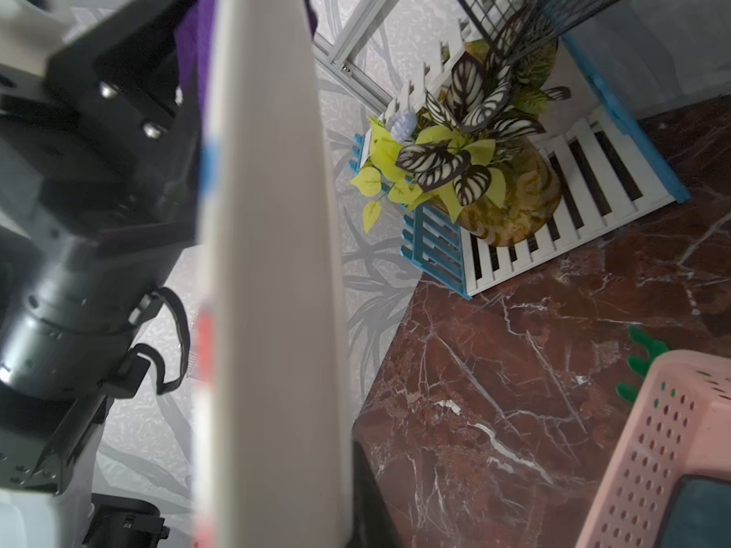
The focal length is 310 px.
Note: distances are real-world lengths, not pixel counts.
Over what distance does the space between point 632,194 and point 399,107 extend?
32.3 centimetres

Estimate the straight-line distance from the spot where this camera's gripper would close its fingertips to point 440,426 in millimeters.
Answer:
479

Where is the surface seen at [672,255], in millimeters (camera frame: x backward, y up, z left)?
(-386, 19, -334)

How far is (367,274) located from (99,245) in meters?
0.676

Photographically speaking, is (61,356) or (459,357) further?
(459,357)

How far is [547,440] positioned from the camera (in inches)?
15.56

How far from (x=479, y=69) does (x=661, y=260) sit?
286mm

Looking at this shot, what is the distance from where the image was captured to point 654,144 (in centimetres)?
45.7

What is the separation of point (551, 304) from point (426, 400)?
0.814 feet

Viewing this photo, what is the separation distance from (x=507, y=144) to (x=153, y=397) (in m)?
0.719

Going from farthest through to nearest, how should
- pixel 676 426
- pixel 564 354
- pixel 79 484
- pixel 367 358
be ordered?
pixel 367 358, pixel 564 354, pixel 676 426, pixel 79 484

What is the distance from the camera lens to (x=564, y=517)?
1.151 feet

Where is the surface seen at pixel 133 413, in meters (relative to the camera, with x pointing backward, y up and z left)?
(-0.559, -0.261, 0.465)

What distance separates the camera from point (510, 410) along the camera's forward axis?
446 millimetres

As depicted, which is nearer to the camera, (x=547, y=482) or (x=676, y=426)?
(x=676, y=426)

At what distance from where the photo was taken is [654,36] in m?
0.429

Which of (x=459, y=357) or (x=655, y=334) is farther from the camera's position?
(x=459, y=357)

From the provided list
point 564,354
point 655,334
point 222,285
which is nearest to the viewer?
point 222,285

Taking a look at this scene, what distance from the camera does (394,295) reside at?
791 millimetres

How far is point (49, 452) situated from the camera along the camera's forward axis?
0.134 metres

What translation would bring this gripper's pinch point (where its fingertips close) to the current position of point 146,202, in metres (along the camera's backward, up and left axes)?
(-0.006, 0.075, 0.066)

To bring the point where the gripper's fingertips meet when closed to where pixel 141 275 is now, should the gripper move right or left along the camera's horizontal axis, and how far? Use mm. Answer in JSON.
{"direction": "left", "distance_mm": 83}

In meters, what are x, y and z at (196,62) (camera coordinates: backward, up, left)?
(-0.100, 0.069, 0.059)

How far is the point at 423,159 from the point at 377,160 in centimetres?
11.2

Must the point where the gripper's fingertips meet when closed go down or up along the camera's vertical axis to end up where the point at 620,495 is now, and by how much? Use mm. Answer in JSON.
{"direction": "down", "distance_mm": 121}

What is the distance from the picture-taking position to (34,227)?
79 mm

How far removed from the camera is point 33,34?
0.115m
